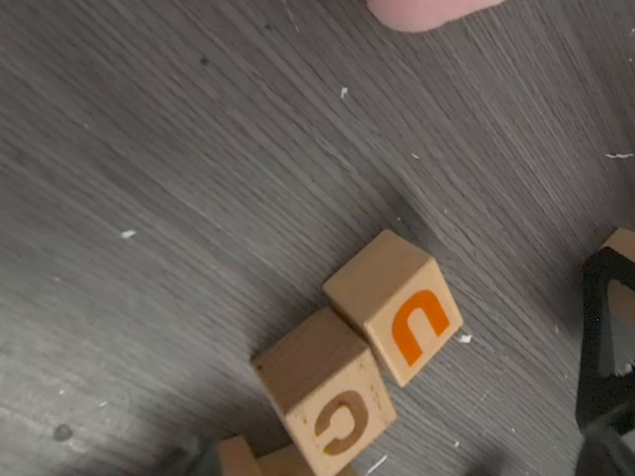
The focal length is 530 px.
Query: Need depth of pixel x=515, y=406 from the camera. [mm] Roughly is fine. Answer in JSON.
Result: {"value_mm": 251}
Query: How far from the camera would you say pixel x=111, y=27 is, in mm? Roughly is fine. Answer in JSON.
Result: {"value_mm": 132}
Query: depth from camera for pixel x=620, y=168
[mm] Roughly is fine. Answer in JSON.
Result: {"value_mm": 245}
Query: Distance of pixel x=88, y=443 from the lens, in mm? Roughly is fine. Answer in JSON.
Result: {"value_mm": 162}
